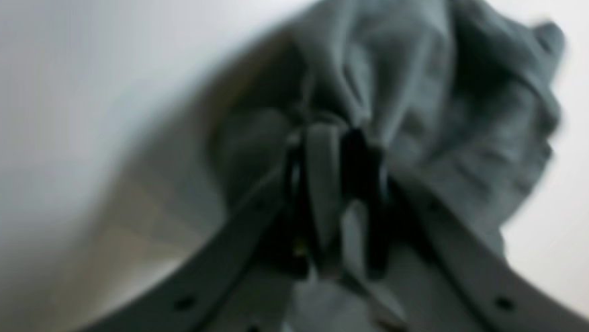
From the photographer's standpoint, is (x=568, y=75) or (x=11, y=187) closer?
(x=11, y=187)

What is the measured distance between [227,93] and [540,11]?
0.857ft

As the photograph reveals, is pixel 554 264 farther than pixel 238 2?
Yes

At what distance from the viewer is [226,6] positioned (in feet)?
0.671

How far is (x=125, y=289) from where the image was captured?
215 millimetres

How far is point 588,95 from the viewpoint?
1.058 feet

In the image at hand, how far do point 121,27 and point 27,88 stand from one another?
0.050 metres

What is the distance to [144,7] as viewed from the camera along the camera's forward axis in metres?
0.193

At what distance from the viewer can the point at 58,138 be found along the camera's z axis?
0.643ft

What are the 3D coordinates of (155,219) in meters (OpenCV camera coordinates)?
(-0.075, 0.030, 0.214)

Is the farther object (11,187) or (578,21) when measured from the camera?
(578,21)

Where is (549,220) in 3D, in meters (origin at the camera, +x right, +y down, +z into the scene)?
(0.260, 0.056, 0.342)

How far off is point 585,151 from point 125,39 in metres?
0.406

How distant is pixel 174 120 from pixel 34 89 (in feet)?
0.198

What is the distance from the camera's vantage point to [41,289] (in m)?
0.206

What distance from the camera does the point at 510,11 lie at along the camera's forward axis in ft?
0.878

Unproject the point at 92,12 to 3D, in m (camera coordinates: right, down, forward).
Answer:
(-0.092, -0.071, 0.186)

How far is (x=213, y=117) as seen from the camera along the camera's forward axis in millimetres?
213

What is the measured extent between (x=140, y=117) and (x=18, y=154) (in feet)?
0.182

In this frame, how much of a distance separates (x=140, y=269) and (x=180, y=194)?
4.7 cm

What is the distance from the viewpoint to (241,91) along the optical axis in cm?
21.4
